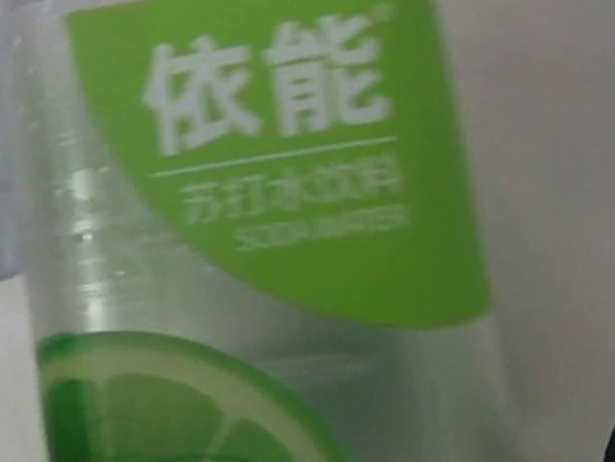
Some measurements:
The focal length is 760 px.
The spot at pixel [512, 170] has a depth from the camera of 14 cm.
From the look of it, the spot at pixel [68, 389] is 9 cm from the camera.
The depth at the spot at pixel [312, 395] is 8 cm.
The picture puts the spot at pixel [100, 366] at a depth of 8 cm.
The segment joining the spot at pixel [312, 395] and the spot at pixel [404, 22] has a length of 4 cm.
